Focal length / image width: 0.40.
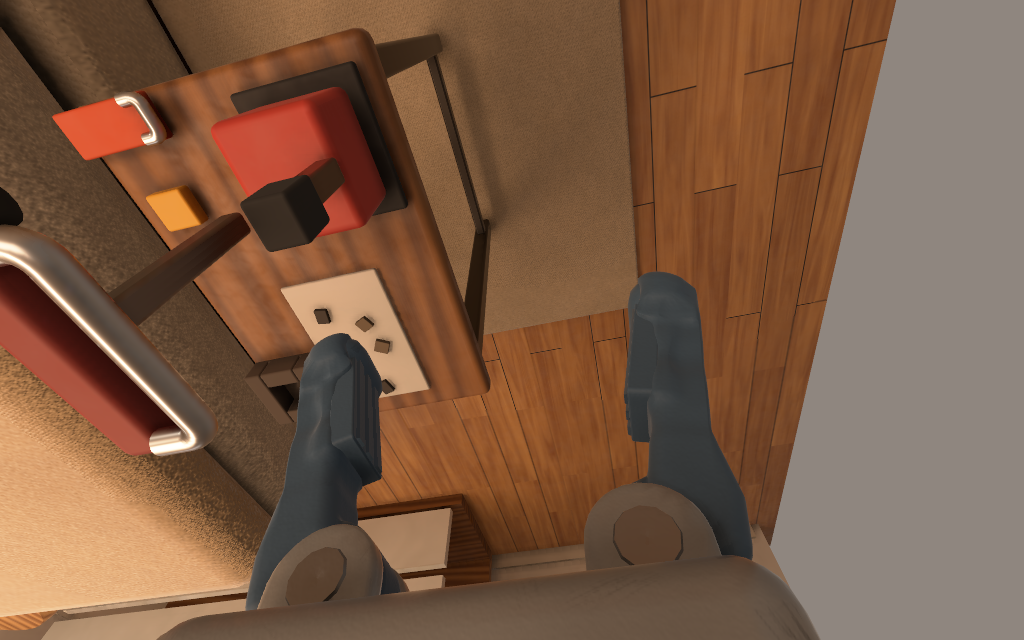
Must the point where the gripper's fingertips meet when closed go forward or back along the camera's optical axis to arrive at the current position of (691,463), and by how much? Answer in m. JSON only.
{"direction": "back", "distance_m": 0.054}

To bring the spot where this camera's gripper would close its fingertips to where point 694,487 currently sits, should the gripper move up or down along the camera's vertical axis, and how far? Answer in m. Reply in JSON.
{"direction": "down", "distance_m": 0.022}

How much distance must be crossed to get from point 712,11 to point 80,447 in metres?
1.756

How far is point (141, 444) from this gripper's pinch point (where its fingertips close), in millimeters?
255

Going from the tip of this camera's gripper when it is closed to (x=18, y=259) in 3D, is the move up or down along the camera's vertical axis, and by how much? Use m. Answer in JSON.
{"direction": "up", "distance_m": 0.028}

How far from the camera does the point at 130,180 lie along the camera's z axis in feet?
1.908

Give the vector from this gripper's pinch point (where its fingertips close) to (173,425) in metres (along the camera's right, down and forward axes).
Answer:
(-0.199, 0.059, 0.135)

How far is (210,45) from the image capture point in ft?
3.701

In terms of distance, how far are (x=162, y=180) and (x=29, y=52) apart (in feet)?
2.216

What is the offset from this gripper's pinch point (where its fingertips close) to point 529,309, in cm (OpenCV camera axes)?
(7.0, -4.3, 149.1)

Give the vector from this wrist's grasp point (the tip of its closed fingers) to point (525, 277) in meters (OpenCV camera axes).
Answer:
(0.052, -0.156, 1.412)

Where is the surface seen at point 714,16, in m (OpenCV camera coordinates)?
(0.530, -0.794, 1.123)

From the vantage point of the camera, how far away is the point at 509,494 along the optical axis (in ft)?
7.650

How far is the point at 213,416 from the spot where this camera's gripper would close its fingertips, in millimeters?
201

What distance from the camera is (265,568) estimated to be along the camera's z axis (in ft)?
0.233

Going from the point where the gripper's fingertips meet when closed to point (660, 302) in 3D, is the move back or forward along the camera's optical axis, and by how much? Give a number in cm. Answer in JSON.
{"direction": "back", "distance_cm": 2.2}

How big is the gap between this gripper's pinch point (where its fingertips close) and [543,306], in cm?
148.9

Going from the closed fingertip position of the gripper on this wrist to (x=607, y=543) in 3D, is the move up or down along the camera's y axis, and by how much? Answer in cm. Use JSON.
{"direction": "down", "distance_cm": 2.8}

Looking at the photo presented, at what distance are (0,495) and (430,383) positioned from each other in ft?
3.236

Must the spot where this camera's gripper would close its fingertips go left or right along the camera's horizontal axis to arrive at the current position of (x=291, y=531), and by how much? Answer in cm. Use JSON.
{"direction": "left", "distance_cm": 3.5}
